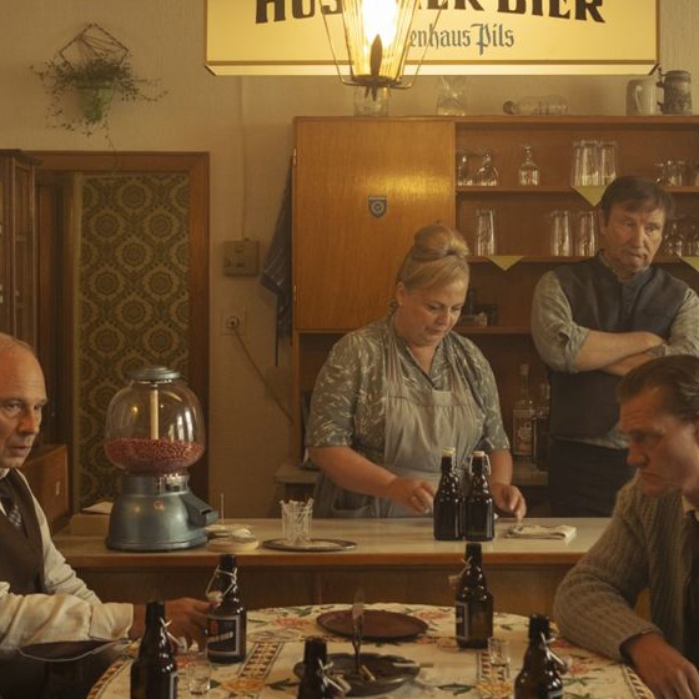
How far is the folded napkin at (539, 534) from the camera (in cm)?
387.1
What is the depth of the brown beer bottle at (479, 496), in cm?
382.0
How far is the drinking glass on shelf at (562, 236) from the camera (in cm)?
610.5
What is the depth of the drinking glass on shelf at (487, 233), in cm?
616.0
